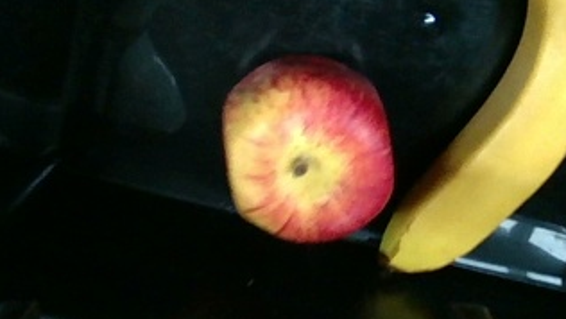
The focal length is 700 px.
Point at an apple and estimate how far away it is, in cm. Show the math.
Location: (305, 149)
Edges: (226, 159), (391, 138)
Apparent span = sqrt((391 - 226)^2 + (159 - 138)^2) = 166 px
Physical span: about 6.2 cm
Distance from the camera = focal length * physical span / apparent span = 700 * 6.2 / 166 = 26.1 cm
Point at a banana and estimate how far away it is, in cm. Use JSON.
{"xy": [543, 63], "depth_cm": 27.9}
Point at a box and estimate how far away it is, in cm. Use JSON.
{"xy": [34, 0], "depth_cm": 25.9}
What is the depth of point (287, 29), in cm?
31.2
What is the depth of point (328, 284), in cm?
30.4
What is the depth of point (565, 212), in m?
0.33
